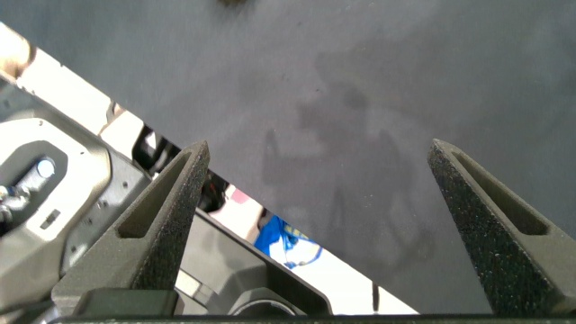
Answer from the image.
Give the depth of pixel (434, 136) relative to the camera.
approximately 25.0 centimetres

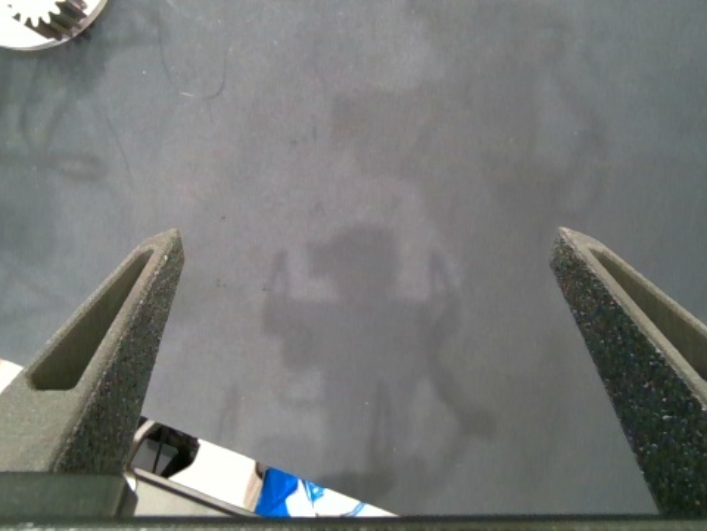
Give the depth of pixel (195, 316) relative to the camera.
approximately 33.3 centimetres

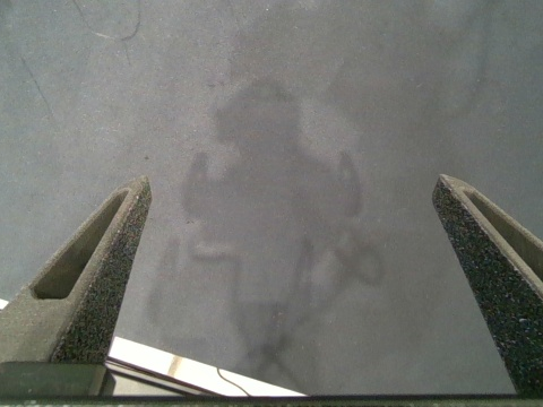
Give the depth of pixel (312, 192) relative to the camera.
approximately 27.9 centimetres

